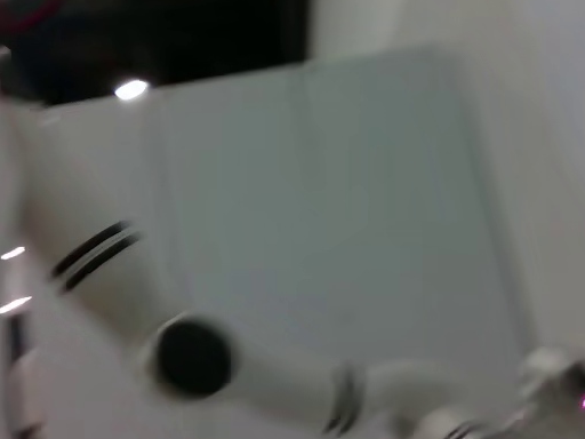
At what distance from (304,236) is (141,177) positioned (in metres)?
0.307

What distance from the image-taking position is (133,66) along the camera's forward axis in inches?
161.85

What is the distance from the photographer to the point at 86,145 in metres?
1.244

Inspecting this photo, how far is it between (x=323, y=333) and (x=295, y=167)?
0.985 ft

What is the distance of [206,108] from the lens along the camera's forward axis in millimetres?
1262

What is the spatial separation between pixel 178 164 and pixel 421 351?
54.0cm

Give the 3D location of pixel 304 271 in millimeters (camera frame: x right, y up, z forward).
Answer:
(21, -92, 1216)

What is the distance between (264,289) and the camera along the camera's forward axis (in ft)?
3.966

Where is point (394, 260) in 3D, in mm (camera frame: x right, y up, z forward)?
(182, -72, 1227)

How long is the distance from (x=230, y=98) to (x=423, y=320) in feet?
1.735

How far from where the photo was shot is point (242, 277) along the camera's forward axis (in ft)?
3.972

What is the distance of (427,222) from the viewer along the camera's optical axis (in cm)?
124.1

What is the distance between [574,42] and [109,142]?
2.554 ft

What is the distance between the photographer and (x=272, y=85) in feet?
4.182

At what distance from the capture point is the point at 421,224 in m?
1.240

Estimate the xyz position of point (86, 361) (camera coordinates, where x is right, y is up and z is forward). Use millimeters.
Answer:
(-326, -225, 1111)

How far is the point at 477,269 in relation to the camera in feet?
4.041

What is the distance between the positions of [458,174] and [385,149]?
141mm
